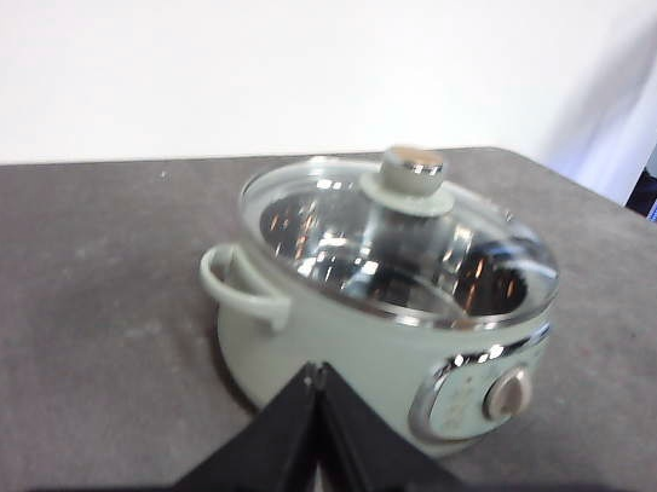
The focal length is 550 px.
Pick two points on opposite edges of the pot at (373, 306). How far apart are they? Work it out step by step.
True span ~ 22.5 cm
Edge pixels: (225, 243), (547, 336)
Span in the image = sqrt((547 - 225)**2 + (336 - 243)**2) = 335 px
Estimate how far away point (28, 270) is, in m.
0.511
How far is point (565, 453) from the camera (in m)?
0.440
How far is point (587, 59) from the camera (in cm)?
114.3
